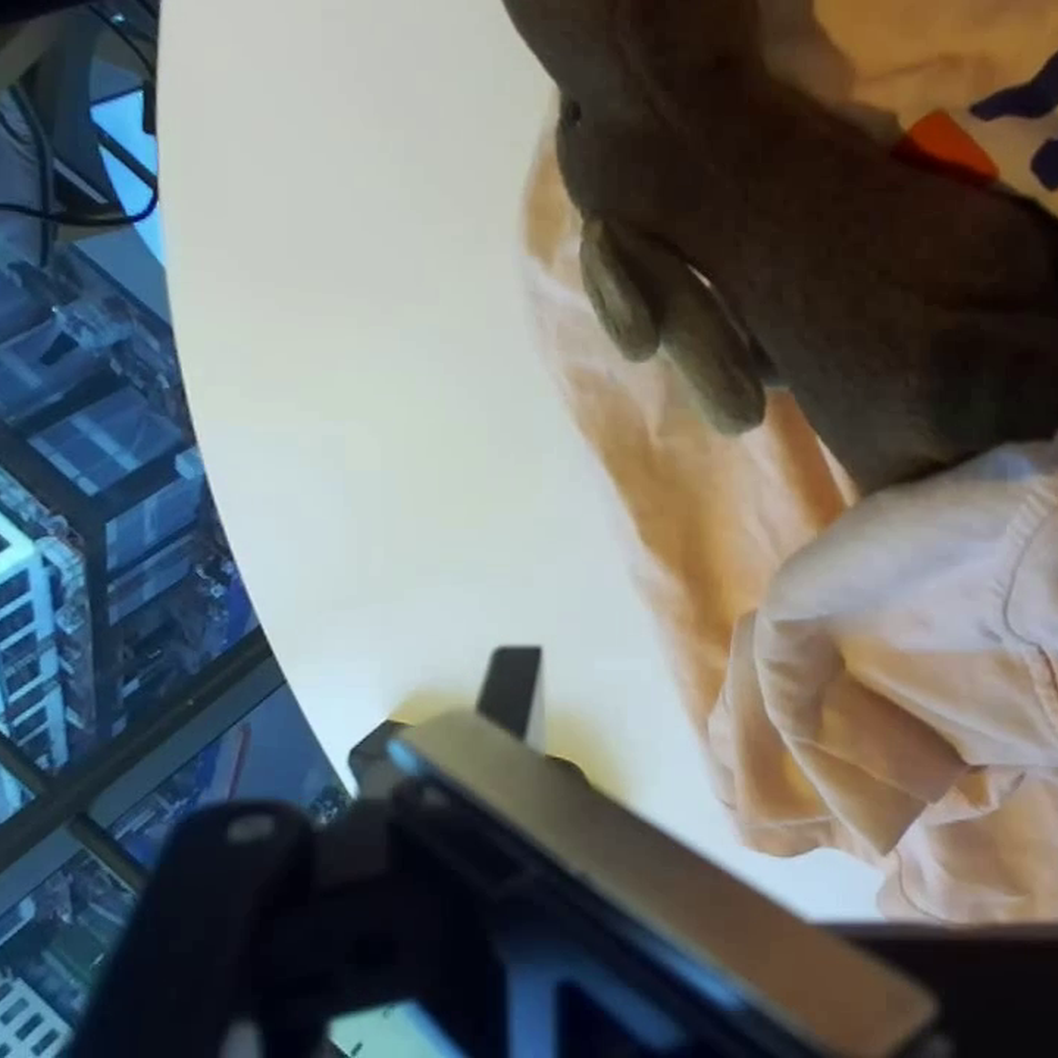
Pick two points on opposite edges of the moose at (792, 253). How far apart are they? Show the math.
Physical size ~ 6.7 cm
Endpoints: (696, 397), (872, 136)
Apparent size = sqrt((872 - 696)**2 + (397 - 136)**2) = 315 px
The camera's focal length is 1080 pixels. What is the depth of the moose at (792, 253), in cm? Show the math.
Depth = focal length * physical size / apparent size = 1080 * 6.7 / 315 = 23.0 cm
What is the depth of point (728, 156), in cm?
23.7
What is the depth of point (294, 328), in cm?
39.9
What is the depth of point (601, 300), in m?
0.254
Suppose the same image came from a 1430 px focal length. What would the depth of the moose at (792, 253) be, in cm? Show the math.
Depth = focal length * physical size / apparent size = 1430 * 6.7 / 315 = 30.4 cm
